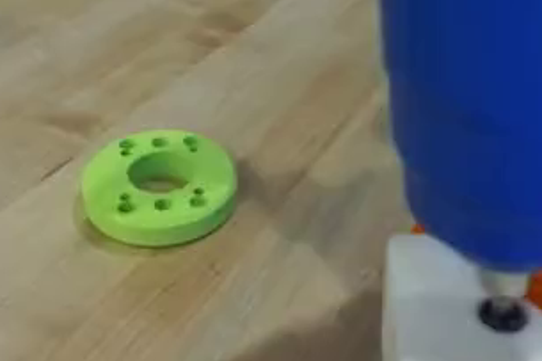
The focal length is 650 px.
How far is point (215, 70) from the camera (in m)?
0.51
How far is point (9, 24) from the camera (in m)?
0.53
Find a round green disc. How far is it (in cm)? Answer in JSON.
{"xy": [160, 178], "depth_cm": 39.9}
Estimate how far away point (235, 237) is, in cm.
37.5
